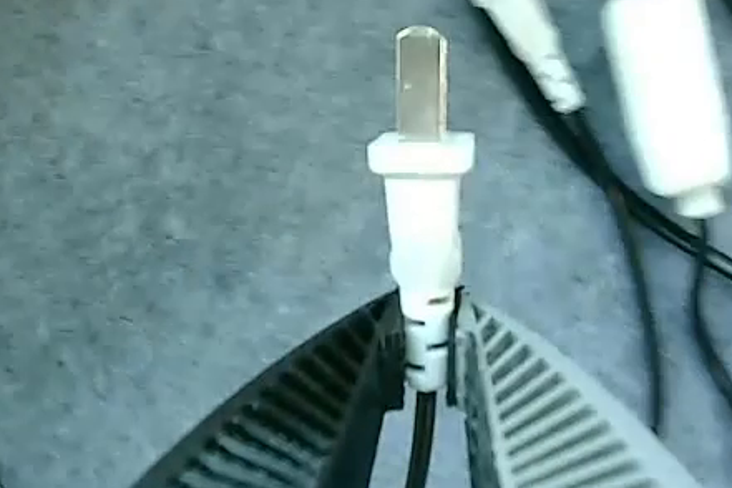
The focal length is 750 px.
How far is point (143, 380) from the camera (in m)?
0.240
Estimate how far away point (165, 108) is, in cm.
22.8
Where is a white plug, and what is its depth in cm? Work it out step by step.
Location: (658, 34)
Endpoints: (623, 112), (722, 92)
Apparent size = √((722 - 623)² + (112 - 92)²) = 101 px
Real size ≈ 2.3 cm
Distance from the camera = focal length × real size / apparent size = 750 × 2.3 / 101 = 17.1 cm
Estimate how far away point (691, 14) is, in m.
0.172
